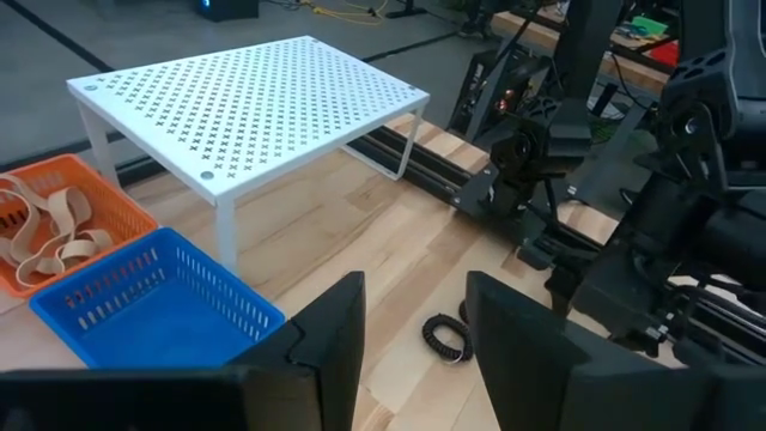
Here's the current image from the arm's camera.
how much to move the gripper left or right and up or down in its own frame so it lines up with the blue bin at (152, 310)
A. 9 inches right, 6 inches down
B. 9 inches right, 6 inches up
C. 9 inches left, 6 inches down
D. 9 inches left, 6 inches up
C
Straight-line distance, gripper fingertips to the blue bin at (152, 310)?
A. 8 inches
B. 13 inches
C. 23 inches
B
